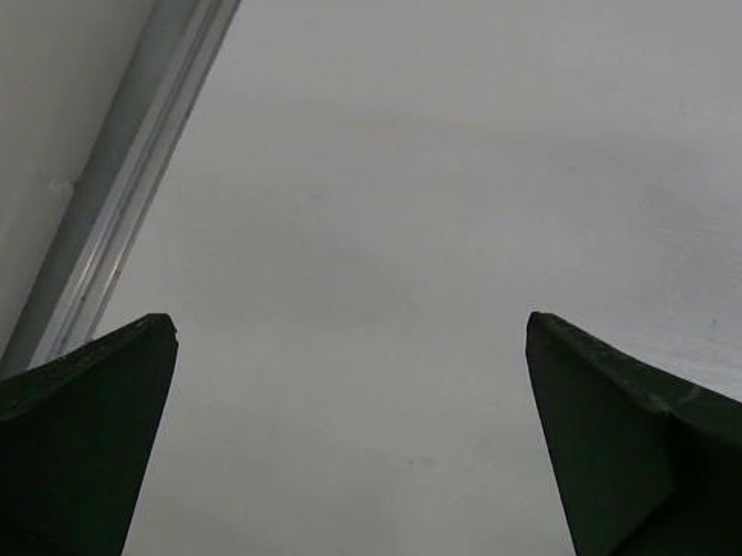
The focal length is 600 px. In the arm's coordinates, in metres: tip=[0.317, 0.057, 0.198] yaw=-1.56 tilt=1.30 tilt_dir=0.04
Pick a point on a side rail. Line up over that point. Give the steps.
Side rail: pixel (136, 176)
Where the gripper would land: (394, 427)
Error right in the picture ≈ -0.178 m
Error up in the picture ≈ 0.176 m
Picture right, in the arm's axes = (cos(yaw), sin(yaw)) = (cos(-1.56), sin(-1.56)) = (0.011, -1.000)
Picture up, in the arm's axes = (-sin(yaw), cos(yaw)) = (1.000, 0.011)
Move = error right · picture right + error up · picture up = -0.178 · (0.011, -1.000) + 0.176 · (1.000, 0.011) = (0.174, 0.180) m
New position = tip + move = (0.317, 0.057) + (0.174, 0.180) = (0.491, 0.237) m
Length of the move = √(0.174² + 0.180²) = 0.250 m
Lined up before moving (within 0.02 m)? 0.250 ≥ 0.02, so no
